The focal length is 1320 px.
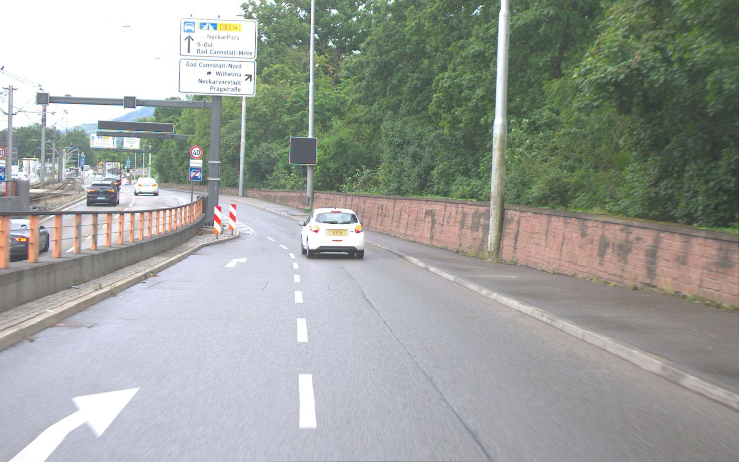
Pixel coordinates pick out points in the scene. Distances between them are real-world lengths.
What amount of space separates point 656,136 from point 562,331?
9595 mm

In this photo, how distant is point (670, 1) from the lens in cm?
2396

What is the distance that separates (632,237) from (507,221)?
11244 millimetres

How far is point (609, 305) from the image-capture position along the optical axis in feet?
63.2

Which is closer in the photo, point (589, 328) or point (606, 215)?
point (589, 328)

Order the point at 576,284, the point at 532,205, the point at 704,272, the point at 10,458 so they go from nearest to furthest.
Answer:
the point at 10,458, the point at 704,272, the point at 576,284, the point at 532,205

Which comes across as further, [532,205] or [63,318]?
[532,205]

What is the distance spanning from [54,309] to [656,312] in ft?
27.0

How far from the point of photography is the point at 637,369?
12779mm

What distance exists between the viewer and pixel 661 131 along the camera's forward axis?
25.0m

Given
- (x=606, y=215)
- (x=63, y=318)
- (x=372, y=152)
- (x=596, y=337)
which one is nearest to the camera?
(x=596, y=337)

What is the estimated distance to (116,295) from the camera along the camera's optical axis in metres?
21.3

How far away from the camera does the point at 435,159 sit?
5407 cm

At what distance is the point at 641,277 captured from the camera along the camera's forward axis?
2361 centimetres

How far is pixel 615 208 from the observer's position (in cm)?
2980

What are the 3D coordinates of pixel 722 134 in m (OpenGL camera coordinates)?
(6.22, 1.60, -23.10)

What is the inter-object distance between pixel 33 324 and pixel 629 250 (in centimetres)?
1293

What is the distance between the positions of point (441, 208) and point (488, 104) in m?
4.14

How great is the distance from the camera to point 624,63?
22.7 meters

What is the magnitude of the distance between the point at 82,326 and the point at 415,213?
34.8 meters

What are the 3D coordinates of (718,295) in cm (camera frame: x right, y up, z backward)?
(525, -102, -1968)

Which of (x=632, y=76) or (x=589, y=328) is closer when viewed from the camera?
(x=589, y=328)

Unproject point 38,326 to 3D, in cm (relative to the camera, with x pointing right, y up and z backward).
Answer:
(-374, -113, -1502)
